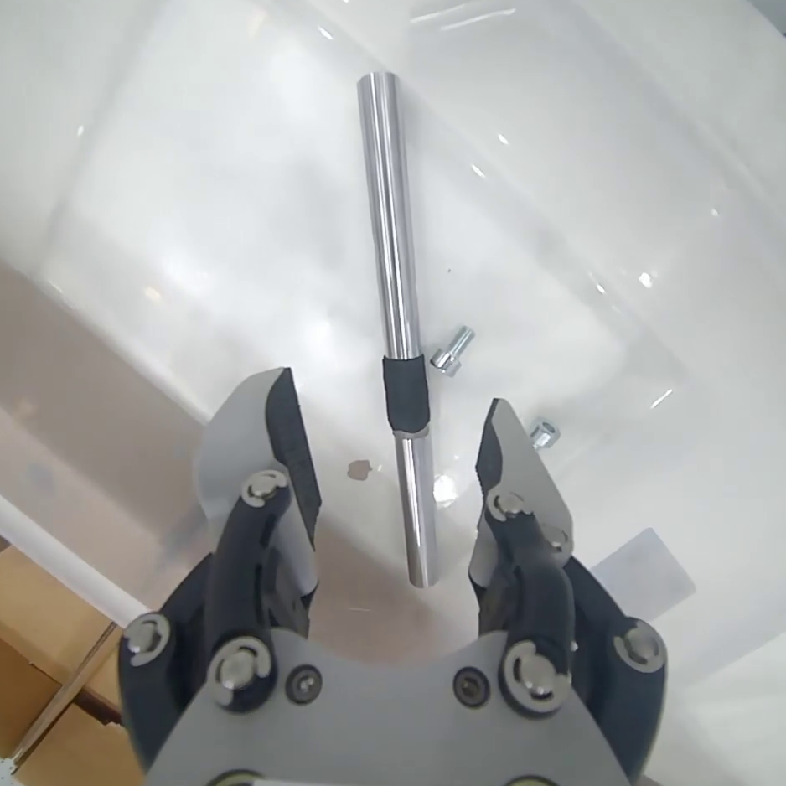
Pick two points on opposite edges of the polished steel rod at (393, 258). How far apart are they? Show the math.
Actual size ~ 23.0 cm
Opposite edges: (376, 72), (425, 586)
Size in the image = sqrt((425 - 376)**2 + (586 - 72)**2) = 516 px
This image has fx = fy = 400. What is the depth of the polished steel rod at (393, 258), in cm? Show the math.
Depth = focal length * actual size / size in the image = 400 * 23.0 / 516 = 17.8 cm
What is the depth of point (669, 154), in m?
0.138
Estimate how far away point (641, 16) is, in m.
0.124
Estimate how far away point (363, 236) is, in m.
0.167
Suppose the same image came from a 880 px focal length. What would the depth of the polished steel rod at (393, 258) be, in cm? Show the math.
Depth = focal length * actual size / size in the image = 880 * 23.0 / 516 = 39.2 cm
